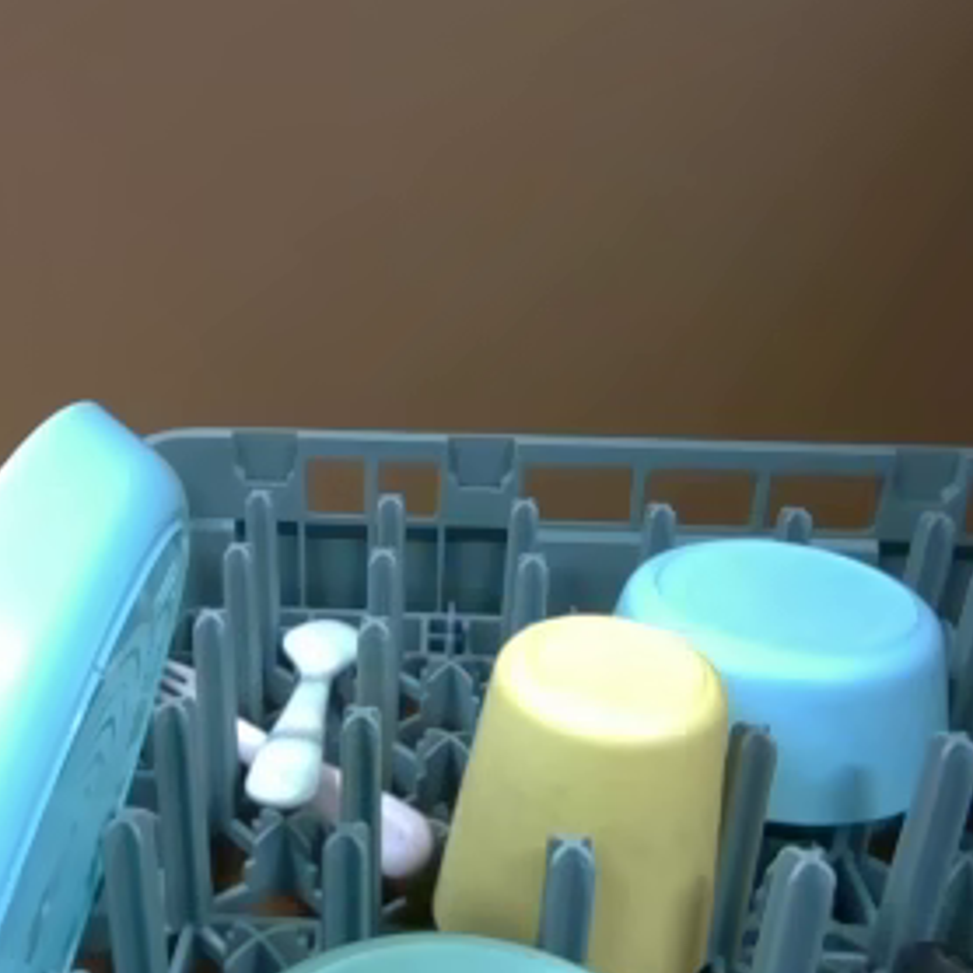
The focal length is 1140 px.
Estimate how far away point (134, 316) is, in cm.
58.5
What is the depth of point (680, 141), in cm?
53.8
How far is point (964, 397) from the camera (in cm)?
58.1
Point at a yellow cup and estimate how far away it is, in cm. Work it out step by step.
Location: (596, 761)
Edges: (465, 770), (717, 833)
Apparent span = sqrt((717 - 465)^2 + (833 - 770)^2) = 260 px
Real span: about 6.2 cm
Distance from the camera = focal length * real span / apparent span = 1140 * 6.2 / 260 = 27.2 cm
